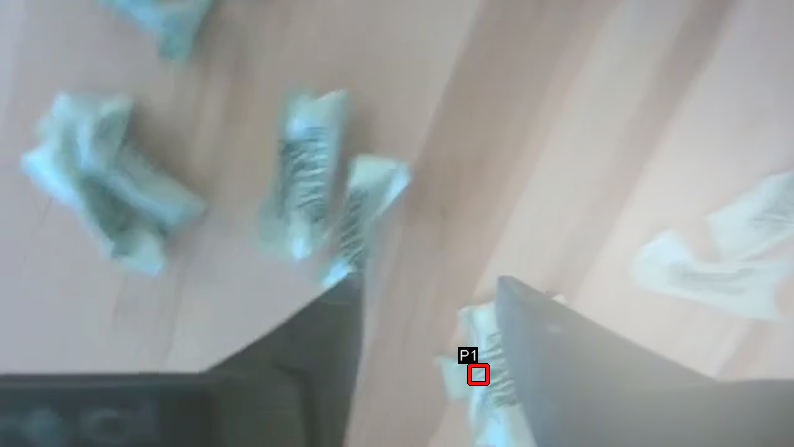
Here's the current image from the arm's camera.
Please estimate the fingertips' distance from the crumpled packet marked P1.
7.4 cm
